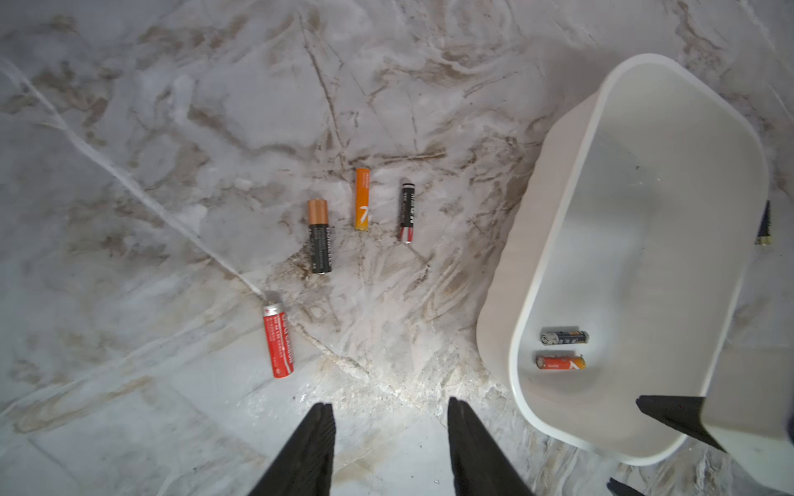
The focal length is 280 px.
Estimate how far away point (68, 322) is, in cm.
17.4
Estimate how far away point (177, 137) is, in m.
0.185
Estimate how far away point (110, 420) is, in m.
0.180
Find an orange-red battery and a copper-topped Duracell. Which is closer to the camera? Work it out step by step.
Orange-red battery: pixel (547, 362), depth ≈ 23.9 cm
Copper-topped Duracell: pixel (318, 205), depth ≈ 19.4 cm
Depths: 19.4 < 23.9
Answer: copper-topped Duracell
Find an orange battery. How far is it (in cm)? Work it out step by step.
Position in the image: (362, 172)
Opposite edges: (361, 230), (363, 167)
Apparent size = sqrt((363 - 361)^2 + (230 - 167)^2) = 63 px
Physical size ≈ 4.3 cm
Distance from the camera = focal length * physical size / apparent size = 280 * 4.3 / 63 = 19.1 cm
